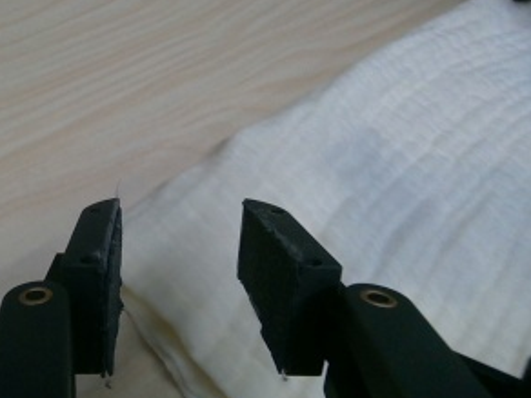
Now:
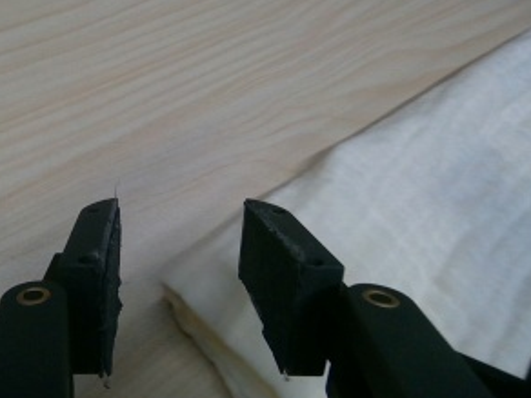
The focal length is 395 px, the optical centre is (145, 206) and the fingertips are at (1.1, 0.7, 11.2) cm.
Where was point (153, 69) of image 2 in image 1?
[86, 73]
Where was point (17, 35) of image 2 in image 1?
out of view
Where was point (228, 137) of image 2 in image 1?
[149, 127]
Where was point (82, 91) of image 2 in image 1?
[23, 94]
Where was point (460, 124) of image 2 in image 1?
[343, 109]
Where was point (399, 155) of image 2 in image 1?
[288, 135]
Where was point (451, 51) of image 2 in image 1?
[347, 51]
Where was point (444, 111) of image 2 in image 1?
[328, 98]
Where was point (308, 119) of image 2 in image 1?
[217, 109]
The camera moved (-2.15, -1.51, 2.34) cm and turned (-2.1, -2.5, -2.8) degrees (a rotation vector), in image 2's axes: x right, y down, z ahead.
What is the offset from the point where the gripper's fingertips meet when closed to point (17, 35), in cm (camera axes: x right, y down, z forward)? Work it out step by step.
Match in image 1: out of view, so can't triangulate
Depth by eye: about 17.4 cm
Right of the camera = (x - centre x) * depth / focal length = (17 - 145) * 17.4 / 395 = -5.6 cm
Down from the camera = (y - centre y) * depth / focal length = (35 - 206) * 17.4 / 395 = -7.5 cm
From the fingertips = (right, down, depth) - fingertips = (-5.6, -7.5, 17.4) - (1.1, 0.7, 11.2) = (-6.7, -8.2, 6.2) cm
Would the fingertips close on that exact spot? no
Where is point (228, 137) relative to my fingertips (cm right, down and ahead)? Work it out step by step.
Match in image 1: (149, 127)
Lens distortion: small
Without the rotation = (149, 127) rotated by (2.1, 2.5, 2.8) degrees = (171, 112)
Parallax in x = 171 - 228 = -57 px
Pixels from centre = 171 - 145 = 26 px
Depth = (focal length * move right - pixels from centre * move ahead) / parallax = (395 * (-2.15) - 26 * 2.34) / (-57) = (-849.25 - 60.84) / (-57) = -910.09 / (-57) = 16.0 cm
Right of the camera = (x - centre x) * depth / focal length = (228 - 145) * 16.0 / 395 = 3.4 cm
Down from the camera = (y - centre y) * depth / focal length = (137 - 206) * 16.0 / 395 = -2.8 cm
From the fingertips = (right, down, depth) - fingertips = (3.4, -2.8, 16.0) - (1.1, 0.7, 11.2) = (2.3, -3.5, 4.8) cm
Would the fingertips close on that exact spot? no
